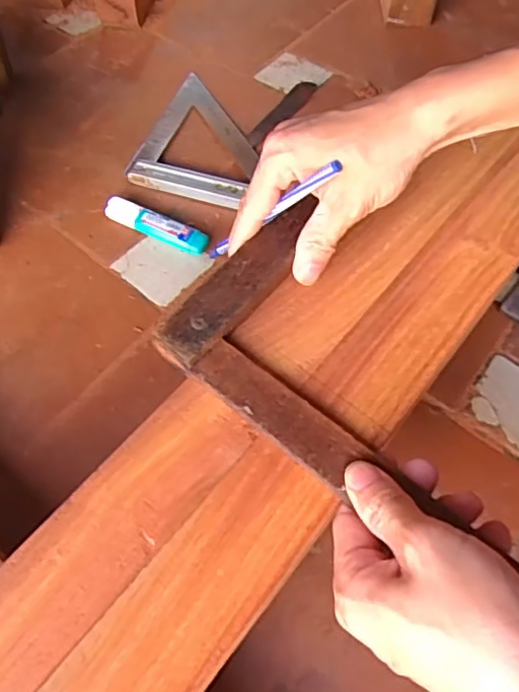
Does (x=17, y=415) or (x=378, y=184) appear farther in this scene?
(x=17, y=415)

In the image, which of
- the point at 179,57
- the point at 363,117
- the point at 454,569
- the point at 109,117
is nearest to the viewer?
the point at 454,569

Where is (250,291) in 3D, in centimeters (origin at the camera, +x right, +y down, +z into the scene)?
(-0.6, -3.5, 37.3)

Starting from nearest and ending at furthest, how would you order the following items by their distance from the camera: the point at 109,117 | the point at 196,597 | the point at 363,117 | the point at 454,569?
the point at 454,569 < the point at 196,597 < the point at 363,117 < the point at 109,117

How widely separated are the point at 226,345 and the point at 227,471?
7.4cm

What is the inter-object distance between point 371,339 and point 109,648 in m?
0.221

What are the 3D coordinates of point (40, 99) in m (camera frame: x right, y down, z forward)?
(-0.256, -0.287, 0.632)

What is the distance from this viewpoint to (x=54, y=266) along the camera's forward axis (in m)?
0.526

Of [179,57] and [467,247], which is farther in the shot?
[179,57]

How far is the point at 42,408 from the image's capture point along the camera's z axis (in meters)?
0.458

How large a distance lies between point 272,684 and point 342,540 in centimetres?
12.9

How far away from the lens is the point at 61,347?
48.6cm

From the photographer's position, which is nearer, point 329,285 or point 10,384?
point 329,285

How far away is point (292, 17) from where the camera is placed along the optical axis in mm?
733

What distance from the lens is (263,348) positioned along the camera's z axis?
37.3cm

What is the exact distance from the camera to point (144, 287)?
518mm

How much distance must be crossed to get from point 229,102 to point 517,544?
50.3 cm

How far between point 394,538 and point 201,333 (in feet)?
0.487

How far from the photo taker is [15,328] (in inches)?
19.37

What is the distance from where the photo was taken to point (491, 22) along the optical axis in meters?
0.736

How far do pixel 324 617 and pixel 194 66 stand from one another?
1.936 ft

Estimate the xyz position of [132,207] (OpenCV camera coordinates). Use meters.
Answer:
(-0.122, -0.133, 0.543)

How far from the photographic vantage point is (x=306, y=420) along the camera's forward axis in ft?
1.121
